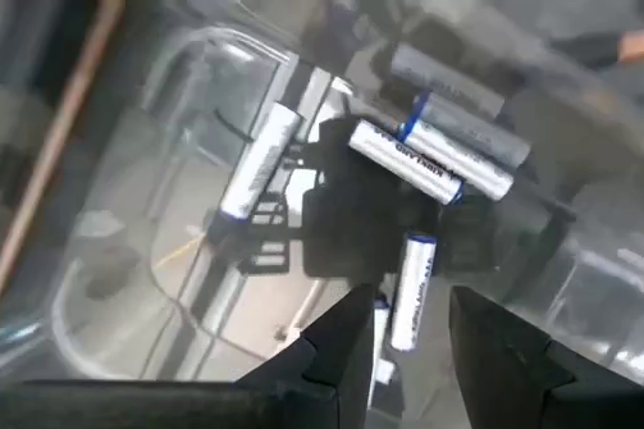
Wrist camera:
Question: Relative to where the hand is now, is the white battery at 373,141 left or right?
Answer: The white battery at 373,141 is positioned to the gripper's left.

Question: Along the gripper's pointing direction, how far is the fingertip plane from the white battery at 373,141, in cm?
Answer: Moving straight along its axis, the tool tip reaches the level of the white battery at 373,141 after 4 cm.

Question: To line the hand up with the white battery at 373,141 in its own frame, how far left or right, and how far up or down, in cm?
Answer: The in-plane displacement from the gripper axis to the white battery at 373,141 amounts to 1 cm left and 4 cm up.

